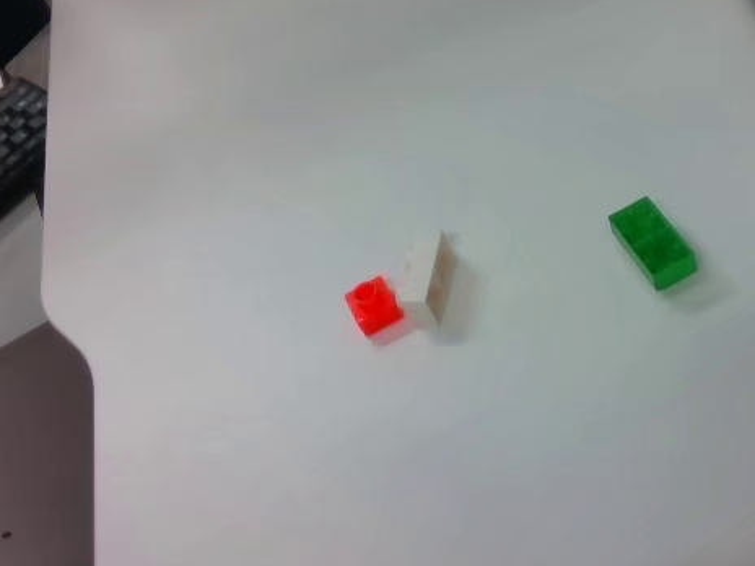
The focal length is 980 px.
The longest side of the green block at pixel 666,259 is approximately three centimetres.
